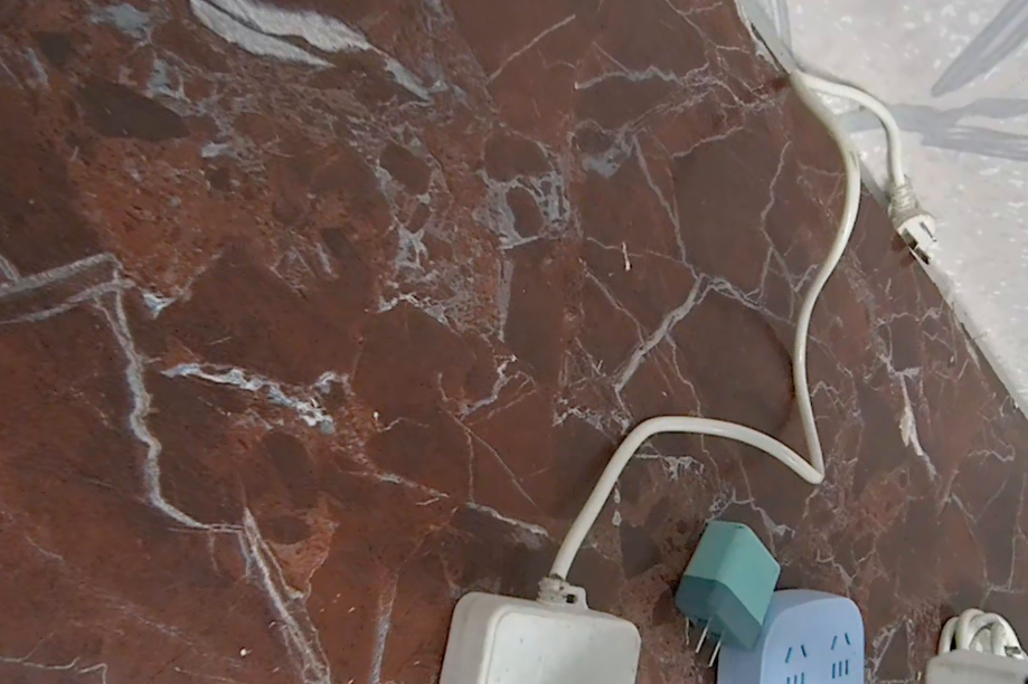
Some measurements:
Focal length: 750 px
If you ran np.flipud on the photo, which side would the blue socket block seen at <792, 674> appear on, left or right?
Right.
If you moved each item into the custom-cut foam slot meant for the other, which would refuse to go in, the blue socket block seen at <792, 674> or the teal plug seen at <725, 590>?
The blue socket block.
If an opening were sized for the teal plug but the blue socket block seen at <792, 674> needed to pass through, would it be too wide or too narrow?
Too narrow.
